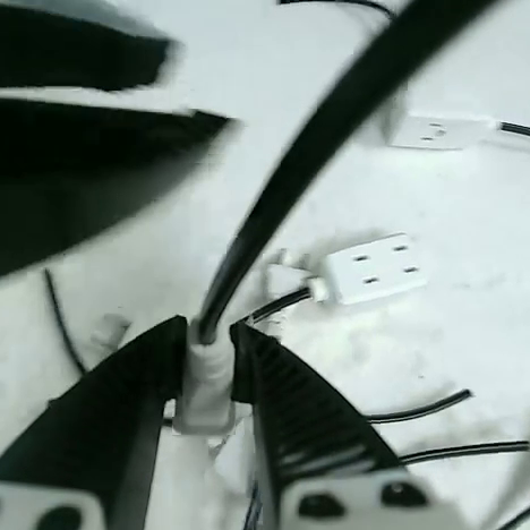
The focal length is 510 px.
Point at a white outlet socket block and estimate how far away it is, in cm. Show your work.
Position in the image: (381, 268)
Opposite edges: (327, 282), (418, 258)
Apparent size = √((418 − 327)² + (282 − 258)²) = 94 px
Physical size ≈ 4.6 cm
Depth = focal length × physical size ÷ apparent size = 510 × 4.6 ÷ 94 = 25.0 cm
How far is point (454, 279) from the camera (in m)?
0.264
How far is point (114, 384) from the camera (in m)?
0.107
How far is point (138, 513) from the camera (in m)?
0.093
